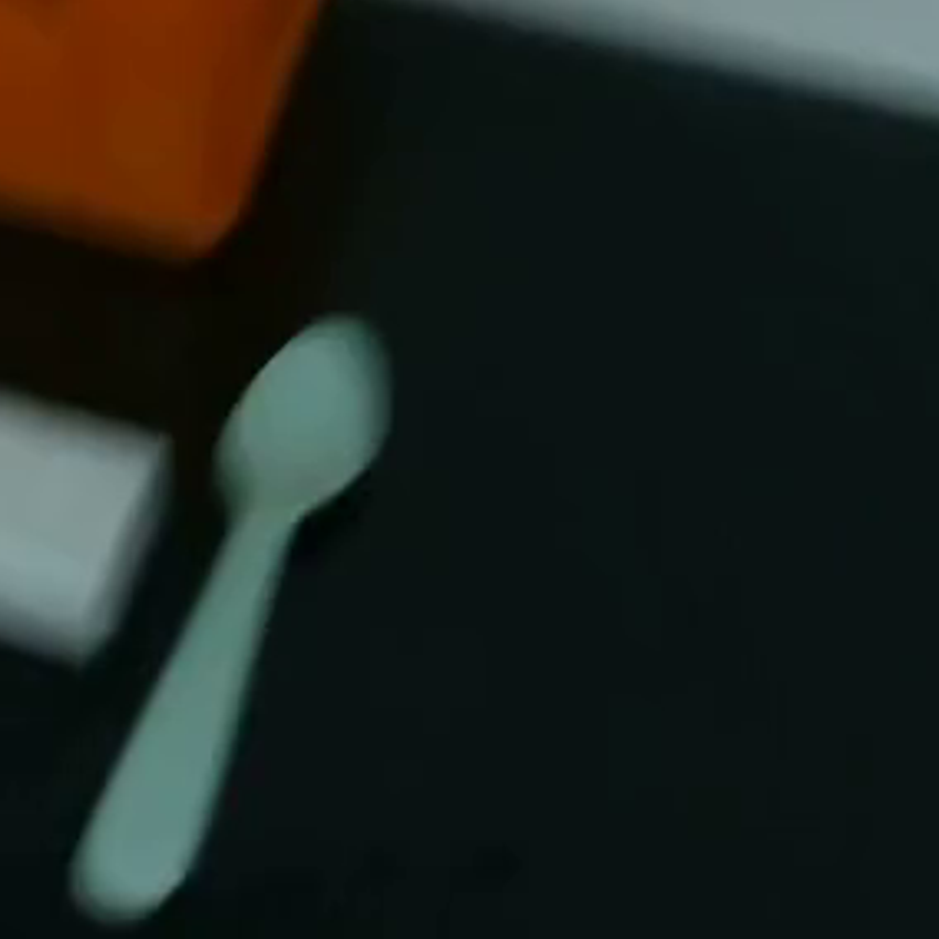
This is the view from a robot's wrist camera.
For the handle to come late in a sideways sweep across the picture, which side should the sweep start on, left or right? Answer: right
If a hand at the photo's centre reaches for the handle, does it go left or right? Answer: left
